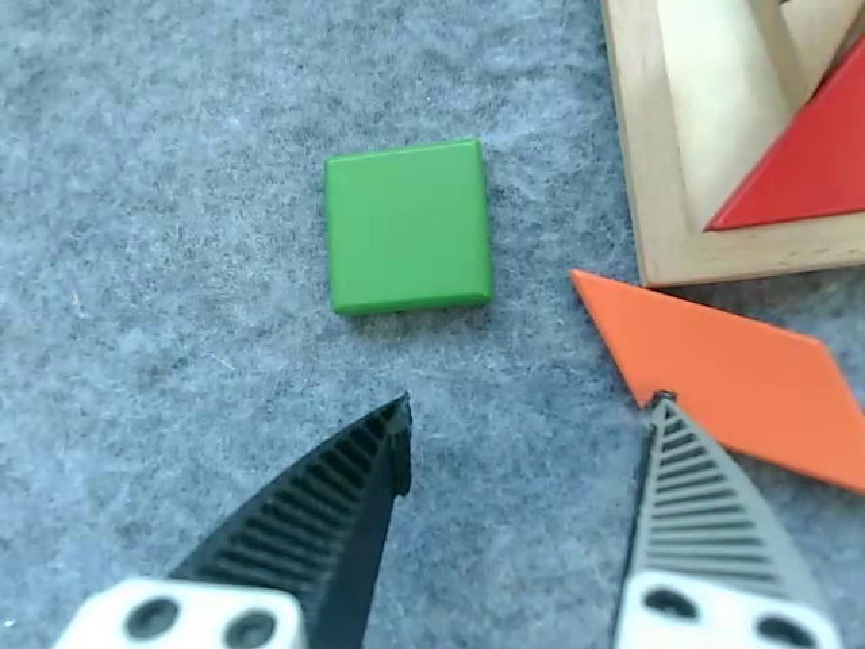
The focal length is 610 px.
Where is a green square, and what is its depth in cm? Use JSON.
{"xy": [407, 225], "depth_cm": 12.9}
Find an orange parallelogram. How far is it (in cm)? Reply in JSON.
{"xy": [730, 377], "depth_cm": 11.7}
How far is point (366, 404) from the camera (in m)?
0.14
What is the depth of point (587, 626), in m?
0.13
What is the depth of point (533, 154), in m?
0.14
